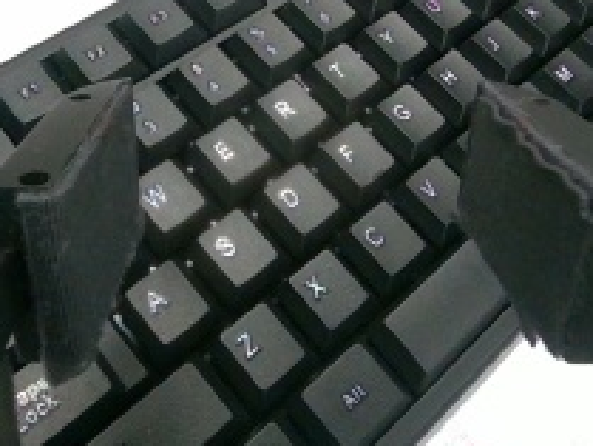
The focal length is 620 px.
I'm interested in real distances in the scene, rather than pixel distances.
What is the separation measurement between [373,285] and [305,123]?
0.04 metres

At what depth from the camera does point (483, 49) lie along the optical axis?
0.17 meters

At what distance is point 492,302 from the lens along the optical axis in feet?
0.47

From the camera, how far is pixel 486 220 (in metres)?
0.10

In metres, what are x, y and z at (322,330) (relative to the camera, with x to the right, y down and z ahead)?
(0.005, 0.023, 0.132)

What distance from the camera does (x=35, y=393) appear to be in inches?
4.60

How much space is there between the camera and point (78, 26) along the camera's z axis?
0.15 metres

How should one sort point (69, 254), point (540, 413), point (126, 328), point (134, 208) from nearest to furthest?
point (69, 254)
point (134, 208)
point (126, 328)
point (540, 413)

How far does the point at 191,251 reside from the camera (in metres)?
0.14

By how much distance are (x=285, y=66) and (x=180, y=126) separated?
3.3cm

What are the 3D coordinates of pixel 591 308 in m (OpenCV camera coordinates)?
(0.038, 0.011, 0.082)

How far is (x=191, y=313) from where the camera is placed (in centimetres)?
12.7

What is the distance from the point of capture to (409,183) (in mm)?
149

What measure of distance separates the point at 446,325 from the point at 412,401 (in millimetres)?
18

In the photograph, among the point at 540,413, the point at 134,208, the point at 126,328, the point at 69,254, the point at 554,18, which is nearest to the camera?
the point at 69,254

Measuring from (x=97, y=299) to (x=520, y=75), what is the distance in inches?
5.35

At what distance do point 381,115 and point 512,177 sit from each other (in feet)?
0.22

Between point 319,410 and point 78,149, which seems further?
point 319,410

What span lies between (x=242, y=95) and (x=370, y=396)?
0.249 feet

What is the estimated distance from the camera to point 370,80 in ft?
0.52

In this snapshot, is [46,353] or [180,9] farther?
[180,9]

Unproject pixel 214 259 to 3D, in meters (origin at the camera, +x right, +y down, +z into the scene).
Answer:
(-0.018, 0.008, 0.133)

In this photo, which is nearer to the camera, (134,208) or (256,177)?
(134,208)
